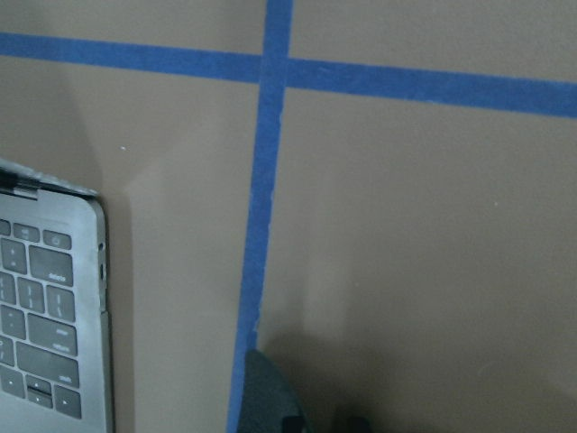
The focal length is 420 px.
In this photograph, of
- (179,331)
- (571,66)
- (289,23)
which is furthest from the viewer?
(179,331)

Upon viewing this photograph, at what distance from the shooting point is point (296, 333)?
0.171 metres

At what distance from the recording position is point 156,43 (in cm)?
16.4

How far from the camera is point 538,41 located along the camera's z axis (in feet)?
0.401

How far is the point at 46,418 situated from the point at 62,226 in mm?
113

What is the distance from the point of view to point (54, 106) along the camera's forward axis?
0.188 metres

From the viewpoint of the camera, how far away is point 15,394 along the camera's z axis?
0.226 m

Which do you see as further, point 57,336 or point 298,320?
point 57,336

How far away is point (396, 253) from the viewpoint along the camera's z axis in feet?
0.494

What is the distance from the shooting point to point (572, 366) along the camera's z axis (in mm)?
139

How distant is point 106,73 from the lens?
0.573 ft

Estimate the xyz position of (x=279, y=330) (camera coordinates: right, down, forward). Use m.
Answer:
(-0.004, 0.048, 0.174)

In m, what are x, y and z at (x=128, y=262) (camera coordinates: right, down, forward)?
(-0.075, 0.022, 0.193)

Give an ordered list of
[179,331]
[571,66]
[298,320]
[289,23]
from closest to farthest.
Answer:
[571,66]
[289,23]
[298,320]
[179,331]

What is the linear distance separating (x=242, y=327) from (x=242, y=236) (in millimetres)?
41

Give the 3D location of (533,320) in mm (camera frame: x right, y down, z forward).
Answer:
(83, 36, 140)

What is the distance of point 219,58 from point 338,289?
0.324 feet

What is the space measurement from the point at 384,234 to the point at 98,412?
0.563 feet

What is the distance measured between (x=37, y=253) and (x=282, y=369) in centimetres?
12.8

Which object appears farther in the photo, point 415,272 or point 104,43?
point 104,43

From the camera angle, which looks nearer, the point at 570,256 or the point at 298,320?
the point at 570,256

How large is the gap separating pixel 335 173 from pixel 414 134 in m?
0.030

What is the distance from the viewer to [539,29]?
122 mm
